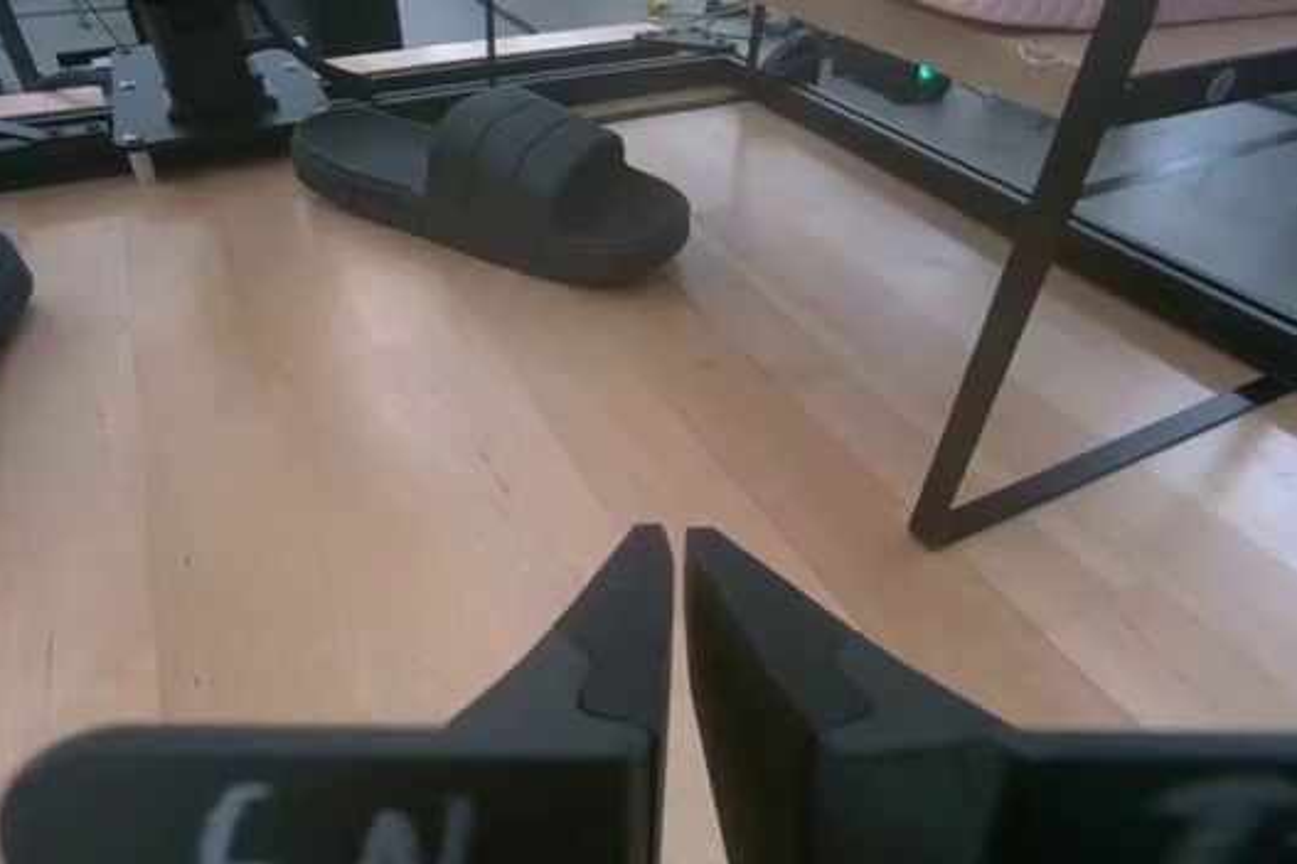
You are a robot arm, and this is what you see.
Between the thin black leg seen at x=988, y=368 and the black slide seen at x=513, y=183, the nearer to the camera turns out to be the thin black leg.
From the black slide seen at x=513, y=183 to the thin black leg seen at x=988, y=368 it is 23.8 cm.
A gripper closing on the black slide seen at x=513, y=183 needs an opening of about 8.5 cm.
